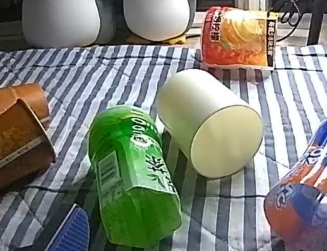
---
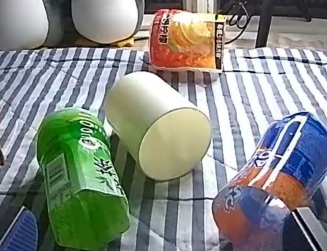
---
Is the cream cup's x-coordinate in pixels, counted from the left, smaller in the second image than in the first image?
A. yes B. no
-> A.
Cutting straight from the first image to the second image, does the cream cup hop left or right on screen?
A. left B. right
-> A.
